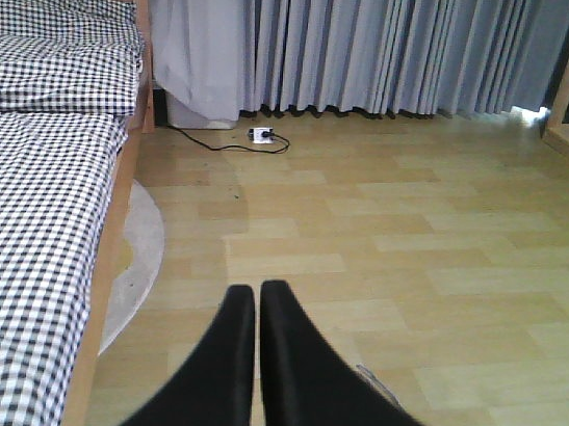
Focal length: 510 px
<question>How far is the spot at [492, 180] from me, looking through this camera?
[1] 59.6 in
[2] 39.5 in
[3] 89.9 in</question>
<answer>[3]</answer>
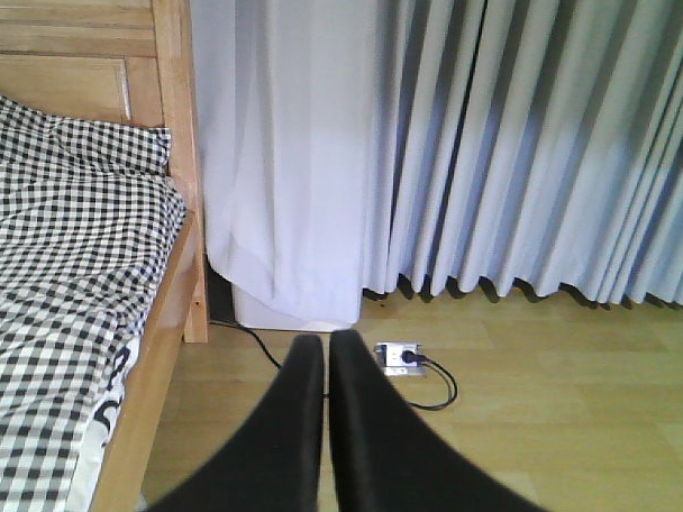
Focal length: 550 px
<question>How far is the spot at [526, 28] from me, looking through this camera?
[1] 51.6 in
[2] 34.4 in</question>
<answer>[1]</answer>
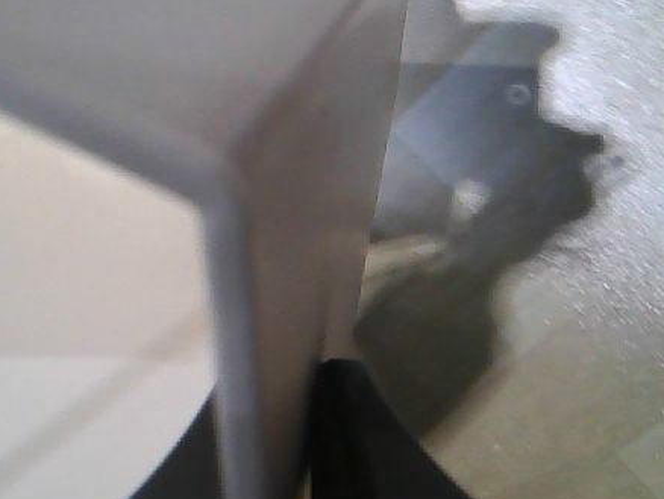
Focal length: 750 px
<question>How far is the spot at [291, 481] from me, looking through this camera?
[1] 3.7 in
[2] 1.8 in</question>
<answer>[1]</answer>
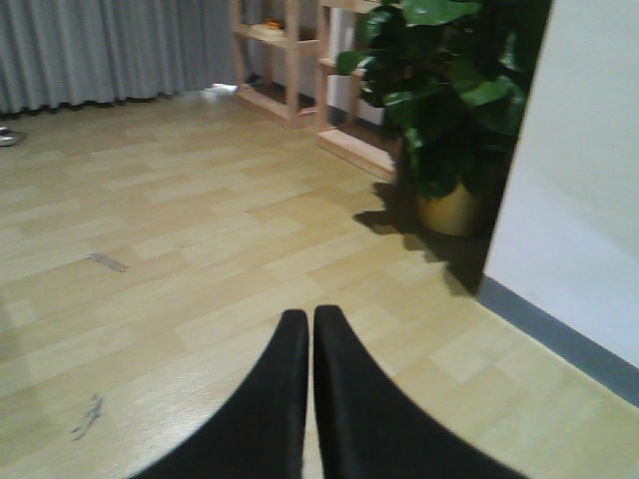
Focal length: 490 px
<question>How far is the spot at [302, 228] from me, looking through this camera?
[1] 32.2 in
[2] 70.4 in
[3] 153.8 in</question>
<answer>[2]</answer>
